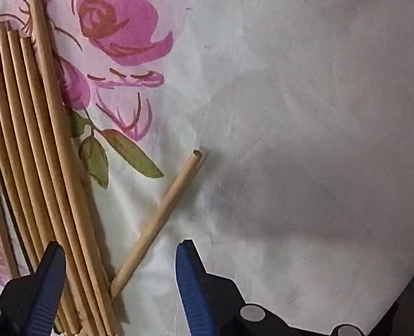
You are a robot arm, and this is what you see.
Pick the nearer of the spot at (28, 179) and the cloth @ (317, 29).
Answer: the cloth @ (317, 29)
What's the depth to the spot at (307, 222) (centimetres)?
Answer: 14 cm
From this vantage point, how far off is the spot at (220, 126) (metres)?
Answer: 0.13 m
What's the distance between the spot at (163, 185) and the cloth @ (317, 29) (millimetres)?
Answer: 92 mm
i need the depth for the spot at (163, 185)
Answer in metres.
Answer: 0.15 m
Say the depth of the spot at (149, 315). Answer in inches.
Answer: 8 in
